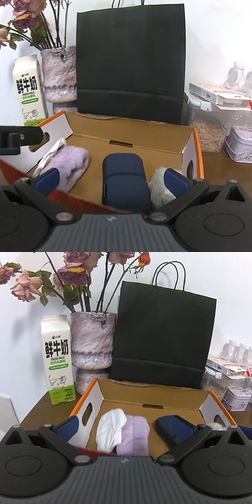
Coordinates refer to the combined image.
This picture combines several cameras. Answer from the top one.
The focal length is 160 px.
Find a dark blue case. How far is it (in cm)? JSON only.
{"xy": [125, 179], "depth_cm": 23.4}
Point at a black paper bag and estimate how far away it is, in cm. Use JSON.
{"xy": [131, 63], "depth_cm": 31.3}
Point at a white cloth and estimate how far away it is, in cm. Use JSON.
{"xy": [52, 151], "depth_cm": 26.5}
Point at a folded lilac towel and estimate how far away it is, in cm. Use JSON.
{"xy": [71, 162], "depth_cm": 25.5}
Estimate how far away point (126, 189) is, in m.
0.21
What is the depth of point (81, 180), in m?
0.28
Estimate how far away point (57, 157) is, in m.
0.27
